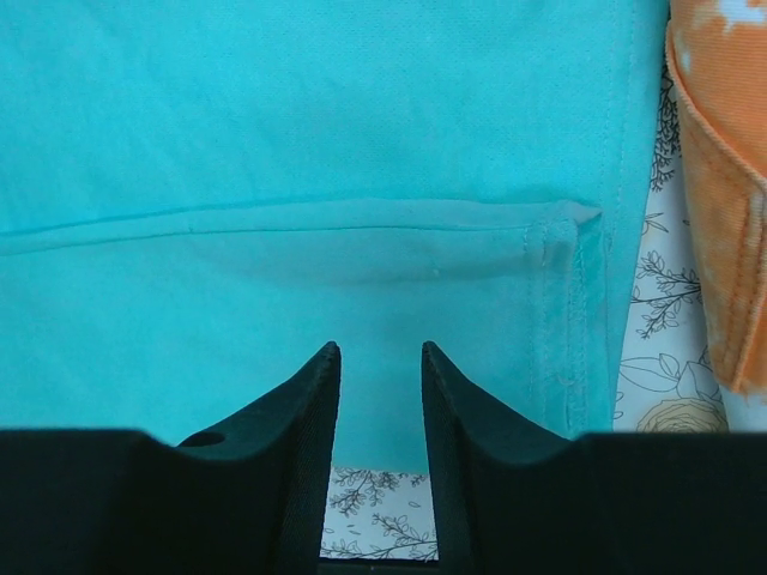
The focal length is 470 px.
Q: Please say distance from gripper finger tip until the teal cloth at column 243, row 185. A rough figure will do.
A: The gap from the gripper tips to the teal cloth is around 106 mm.
